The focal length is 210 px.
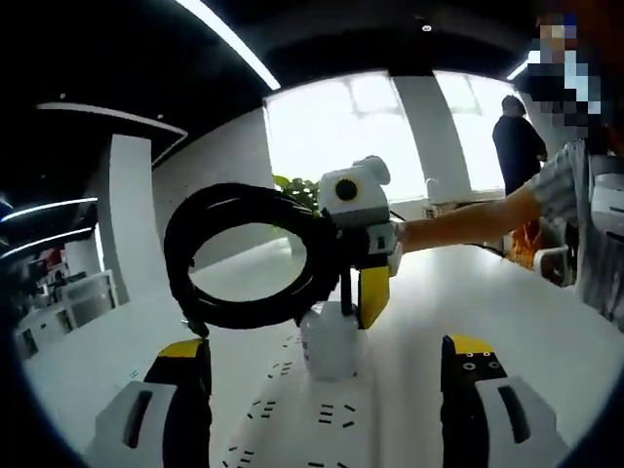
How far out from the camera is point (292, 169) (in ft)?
7.661

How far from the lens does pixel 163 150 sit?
2.376 m

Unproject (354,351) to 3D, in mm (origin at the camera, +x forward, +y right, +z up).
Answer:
(119, 21, -67)

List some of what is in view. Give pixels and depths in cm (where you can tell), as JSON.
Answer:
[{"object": "charger", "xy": [331, 339], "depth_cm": 11.8}, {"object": "white power strip", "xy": [321, 413], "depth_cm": 9.8}, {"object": "coiled black cable", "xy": [251, 258]}, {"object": "desk", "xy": [547, 323]}]

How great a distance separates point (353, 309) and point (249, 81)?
2921 millimetres

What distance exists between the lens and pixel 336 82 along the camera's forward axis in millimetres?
2040

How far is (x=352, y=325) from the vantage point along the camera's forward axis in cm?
11.7

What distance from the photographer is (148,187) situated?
211.4 cm

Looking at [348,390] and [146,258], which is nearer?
[348,390]

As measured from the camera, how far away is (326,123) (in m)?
2.175

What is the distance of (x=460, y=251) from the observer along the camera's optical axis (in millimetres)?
446

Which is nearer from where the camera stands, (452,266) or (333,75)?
(452,266)

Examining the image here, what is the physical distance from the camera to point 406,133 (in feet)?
6.710

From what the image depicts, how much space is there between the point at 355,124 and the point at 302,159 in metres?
0.771

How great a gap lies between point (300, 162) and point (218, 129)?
137.2 cm

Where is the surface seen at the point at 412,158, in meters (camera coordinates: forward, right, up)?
(2.089, 1.066, 1.023)

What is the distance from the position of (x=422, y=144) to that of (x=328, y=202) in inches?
93.66

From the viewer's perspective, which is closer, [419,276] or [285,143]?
[419,276]
